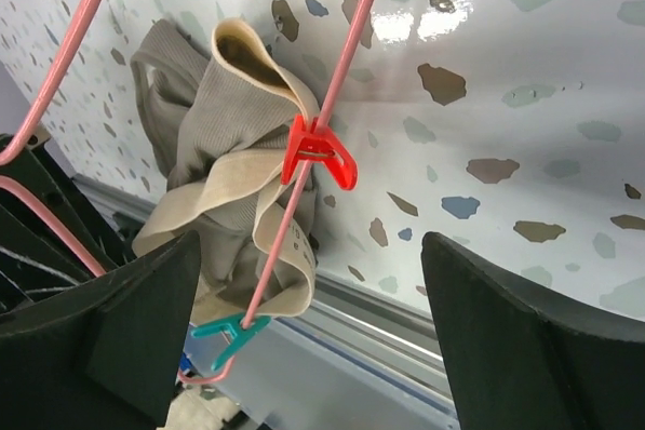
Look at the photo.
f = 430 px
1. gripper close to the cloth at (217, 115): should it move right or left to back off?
right
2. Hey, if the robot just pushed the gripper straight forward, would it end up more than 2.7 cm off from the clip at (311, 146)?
Nope
